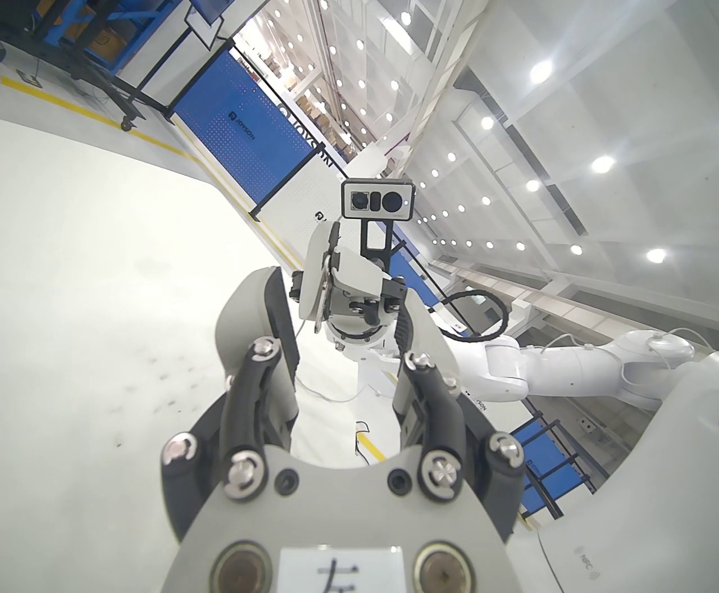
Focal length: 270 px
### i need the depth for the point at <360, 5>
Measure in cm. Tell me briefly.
The camera sees the point at <360, 5> at a depth of 446.5 cm.

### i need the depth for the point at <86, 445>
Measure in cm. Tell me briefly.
The camera sees the point at <86, 445> at a depth of 15.6 cm.

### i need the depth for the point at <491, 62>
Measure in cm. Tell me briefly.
The camera sees the point at <491, 62> at a depth of 407.8 cm.

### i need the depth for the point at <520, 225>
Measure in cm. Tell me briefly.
The camera sees the point at <520, 225> at a depth of 589.8 cm.

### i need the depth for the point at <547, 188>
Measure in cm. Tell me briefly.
The camera sees the point at <547, 188> at a depth of 492.9 cm.

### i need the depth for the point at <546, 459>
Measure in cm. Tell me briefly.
The camera sees the point at <546, 459> at a depth of 298.7 cm.

